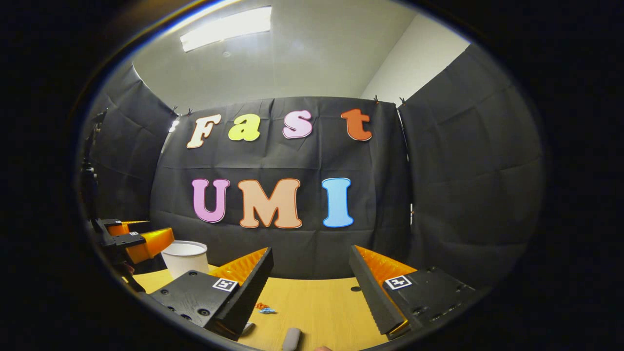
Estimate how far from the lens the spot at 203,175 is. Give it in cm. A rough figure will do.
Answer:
The spot at 203,175 sits about 96 cm away.
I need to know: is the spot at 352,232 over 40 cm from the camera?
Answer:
yes
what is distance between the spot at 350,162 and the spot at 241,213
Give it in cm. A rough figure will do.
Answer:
They're about 80 cm apart.
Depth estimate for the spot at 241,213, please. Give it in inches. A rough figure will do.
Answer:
Roughly 35 in.
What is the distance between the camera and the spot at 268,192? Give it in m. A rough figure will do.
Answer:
Estimated at 0.94 m.
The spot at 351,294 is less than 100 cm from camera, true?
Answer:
yes
